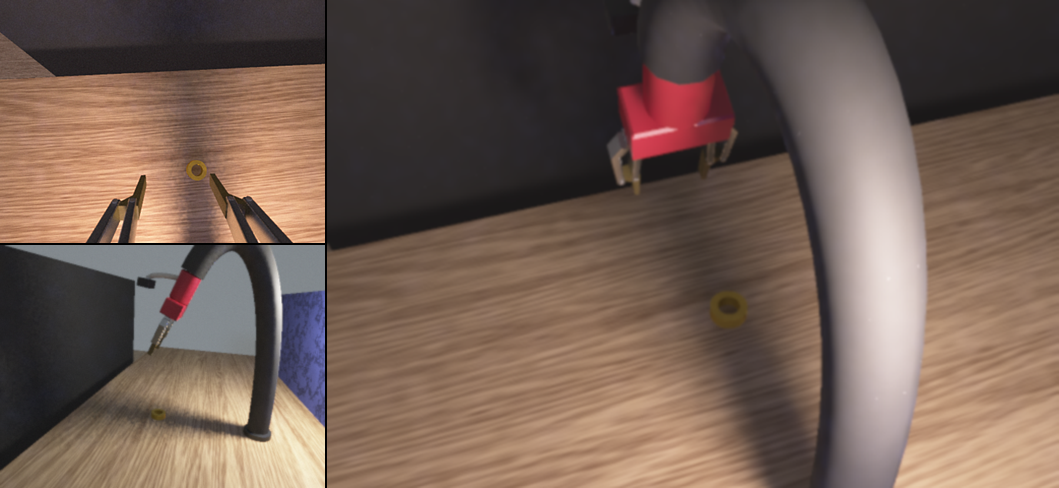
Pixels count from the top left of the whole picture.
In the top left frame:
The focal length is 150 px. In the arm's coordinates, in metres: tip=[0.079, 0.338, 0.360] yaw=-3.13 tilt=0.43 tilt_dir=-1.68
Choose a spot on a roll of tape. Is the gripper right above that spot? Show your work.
Roll of tape: at (202, 172)
Spot straight below the gripper: (166, 167)
Offset right in the image ≈ 0.096 m
Offset up in the image ≈ -0.017 m
Image right, in the arm's axes = (cos(yaw), sin(yaw)) = (cos(-3.13), sin(-3.13)) = (-1.000, -0.012)
Image up, in the arm's axes = (-sin(yaw), cos(yaw)) = (0.012, -1.000)
Move = offset right * image right + offset up * image up = 0.096 * (-1.000, -0.012) + (-0.017) * (0.012, -1.000) = (-0.096, 0.016) m
New position = tip + move = (0.079, 0.338) + (-0.096, 0.016) = (-0.017, 0.354) m
Distance to move = sqrt((-0.096)^2 + 0.016^2) = 0.097 m
Lined up (within 0.02 m)? 0.097 >= 0.02, so no
